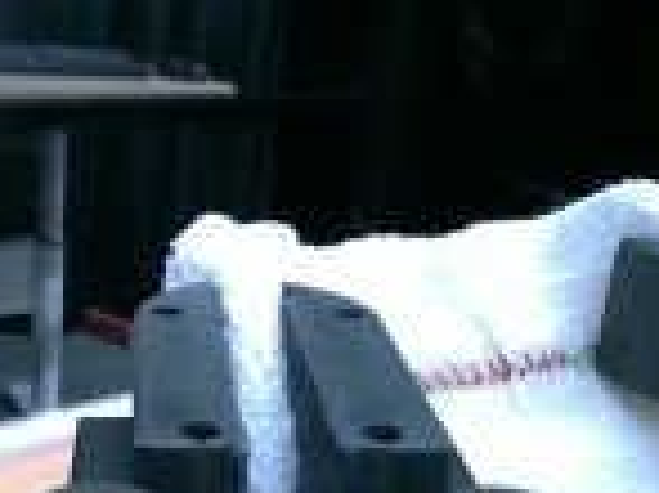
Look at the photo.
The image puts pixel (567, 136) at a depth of 1.5 m.
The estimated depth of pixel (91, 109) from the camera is 1.3 m.
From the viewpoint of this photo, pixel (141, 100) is 1.3 m away.
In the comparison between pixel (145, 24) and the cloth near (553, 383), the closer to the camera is the cloth near (553, 383).
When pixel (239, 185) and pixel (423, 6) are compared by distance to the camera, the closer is pixel (423, 6).
